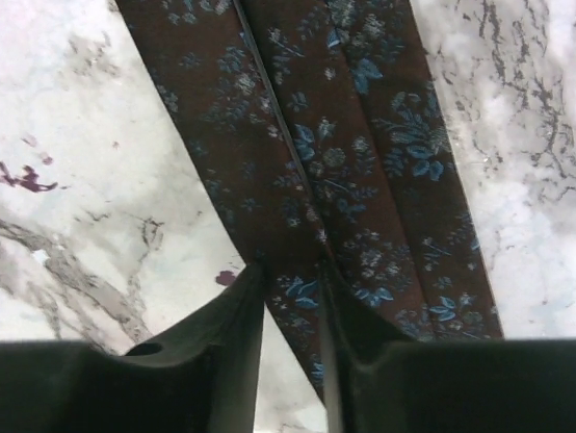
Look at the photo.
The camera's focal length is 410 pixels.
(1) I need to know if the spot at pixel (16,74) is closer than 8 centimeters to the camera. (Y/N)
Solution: N.
